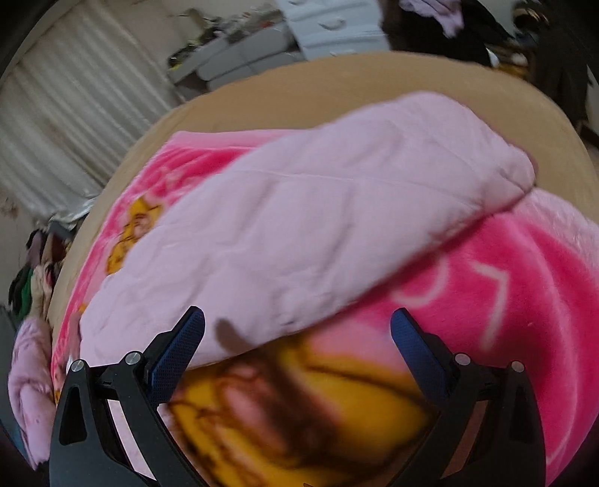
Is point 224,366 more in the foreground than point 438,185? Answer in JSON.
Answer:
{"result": false}
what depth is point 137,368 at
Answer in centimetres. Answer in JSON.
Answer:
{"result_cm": 5.7}
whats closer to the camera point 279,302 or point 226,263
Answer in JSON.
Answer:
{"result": "point 279,302"}
